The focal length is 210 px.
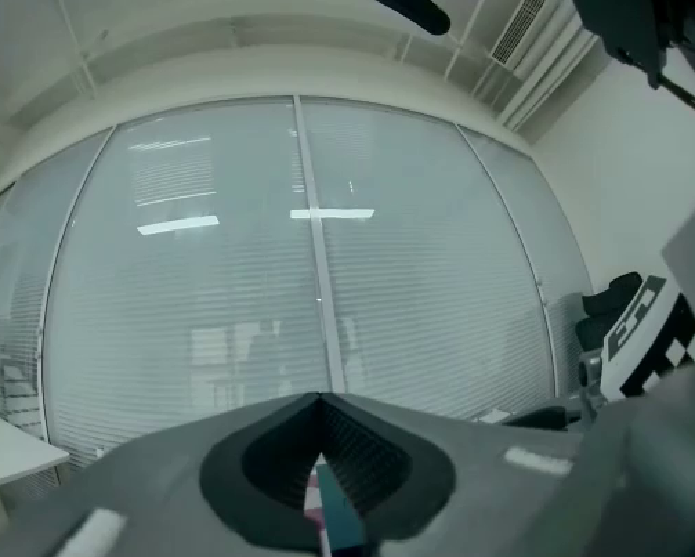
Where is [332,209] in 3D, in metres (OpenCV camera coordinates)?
(-0.048, -0.237, 0.695)

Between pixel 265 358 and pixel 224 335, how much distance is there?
0.415 ft

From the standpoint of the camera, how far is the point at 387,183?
0.810 m

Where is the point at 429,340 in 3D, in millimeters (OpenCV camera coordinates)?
(259, 192, 629)

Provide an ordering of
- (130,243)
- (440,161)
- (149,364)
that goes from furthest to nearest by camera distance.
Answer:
(440,161)
(130,243)
(149,364)

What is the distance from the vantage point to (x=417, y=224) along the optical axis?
2.538ft

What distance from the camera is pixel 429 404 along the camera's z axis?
564 millimetres

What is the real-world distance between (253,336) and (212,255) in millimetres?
273

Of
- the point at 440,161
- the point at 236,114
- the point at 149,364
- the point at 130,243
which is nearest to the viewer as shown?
the point at 149,364

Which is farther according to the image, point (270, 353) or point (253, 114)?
point (253, 114)

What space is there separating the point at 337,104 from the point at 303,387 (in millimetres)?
1321

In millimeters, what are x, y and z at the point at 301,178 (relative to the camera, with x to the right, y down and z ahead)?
(-158, -364, 707)

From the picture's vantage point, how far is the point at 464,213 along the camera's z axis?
879mm

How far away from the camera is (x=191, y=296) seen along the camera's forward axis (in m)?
0.474

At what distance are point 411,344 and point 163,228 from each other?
86.3 centimetres

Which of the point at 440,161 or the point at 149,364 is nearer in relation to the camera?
the point at 149,364

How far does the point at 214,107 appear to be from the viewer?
2.497 ft

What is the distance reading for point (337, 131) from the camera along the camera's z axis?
0.863 metres

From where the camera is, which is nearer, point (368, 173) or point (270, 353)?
point (270, 353)

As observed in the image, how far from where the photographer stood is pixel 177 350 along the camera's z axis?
0.417 metres

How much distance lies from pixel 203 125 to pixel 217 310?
0.883 metres

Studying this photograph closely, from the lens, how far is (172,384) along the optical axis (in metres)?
0.383

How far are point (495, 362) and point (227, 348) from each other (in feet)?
2.944
